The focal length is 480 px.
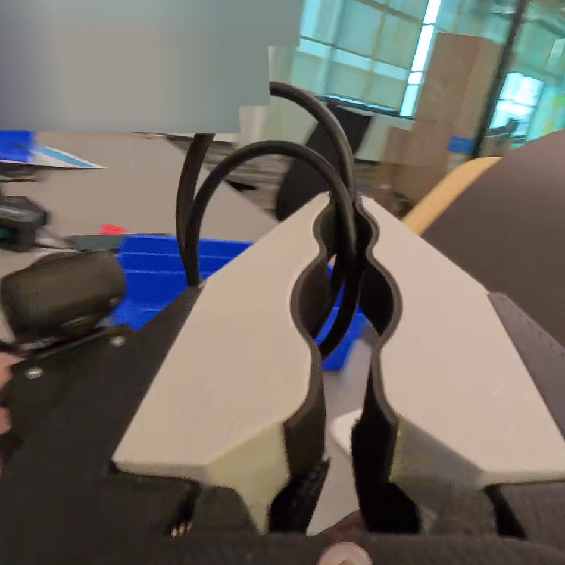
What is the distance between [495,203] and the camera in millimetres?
499

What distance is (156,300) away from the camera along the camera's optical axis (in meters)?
0.726

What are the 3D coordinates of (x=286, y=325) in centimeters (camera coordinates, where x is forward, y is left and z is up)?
(8.7, -0.2, -0.7)

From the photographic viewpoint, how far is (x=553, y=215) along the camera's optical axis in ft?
1.515

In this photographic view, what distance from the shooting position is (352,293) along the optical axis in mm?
128

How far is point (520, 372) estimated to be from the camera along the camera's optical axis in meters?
0.074

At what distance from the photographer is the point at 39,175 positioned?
1.215 metres

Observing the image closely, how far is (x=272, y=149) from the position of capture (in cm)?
14.0

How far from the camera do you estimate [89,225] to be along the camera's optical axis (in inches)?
38.97

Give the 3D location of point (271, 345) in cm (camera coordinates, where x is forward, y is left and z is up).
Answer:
(8.4, 0.1, -1.0)

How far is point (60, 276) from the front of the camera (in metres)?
0.201

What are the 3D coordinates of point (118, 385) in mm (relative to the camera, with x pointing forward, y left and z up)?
(80, 24, -15)
